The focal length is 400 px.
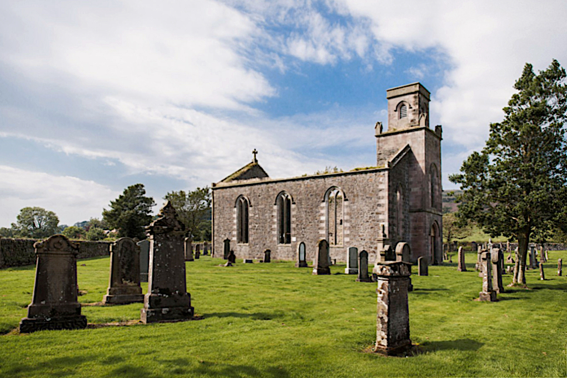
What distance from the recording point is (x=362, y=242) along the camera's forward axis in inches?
985

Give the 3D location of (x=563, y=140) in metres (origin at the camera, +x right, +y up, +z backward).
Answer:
(11.15, 1.91, -15.76)

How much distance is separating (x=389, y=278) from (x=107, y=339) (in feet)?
16.7

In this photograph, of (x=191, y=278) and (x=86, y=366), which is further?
(x=191, y=278)

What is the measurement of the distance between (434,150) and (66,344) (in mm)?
26780

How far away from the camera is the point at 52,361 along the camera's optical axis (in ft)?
19.5

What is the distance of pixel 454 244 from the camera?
45.8 metres

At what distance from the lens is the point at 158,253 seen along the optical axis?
28.7 feet

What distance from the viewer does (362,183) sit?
25359 mm

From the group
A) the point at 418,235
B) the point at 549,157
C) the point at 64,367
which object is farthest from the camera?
the point at 418,235

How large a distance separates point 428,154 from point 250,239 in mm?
14340

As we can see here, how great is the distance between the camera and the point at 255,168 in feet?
118

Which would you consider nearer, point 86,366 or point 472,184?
point 86,366

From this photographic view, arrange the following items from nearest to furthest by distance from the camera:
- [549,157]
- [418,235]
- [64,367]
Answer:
[64,367]
[549,157]
[418,235]

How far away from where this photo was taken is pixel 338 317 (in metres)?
9.72

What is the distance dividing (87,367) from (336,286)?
10551 millimetres

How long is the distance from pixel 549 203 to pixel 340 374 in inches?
521

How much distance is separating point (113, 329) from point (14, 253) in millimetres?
16885

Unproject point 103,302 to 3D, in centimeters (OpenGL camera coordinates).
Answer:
(-482, -305, -1062)

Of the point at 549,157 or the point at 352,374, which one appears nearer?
the point at 352,374

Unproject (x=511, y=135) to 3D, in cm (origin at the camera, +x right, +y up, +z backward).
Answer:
(922, 215, -1602)

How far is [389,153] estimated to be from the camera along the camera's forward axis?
28250 millimetres

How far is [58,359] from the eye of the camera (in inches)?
236
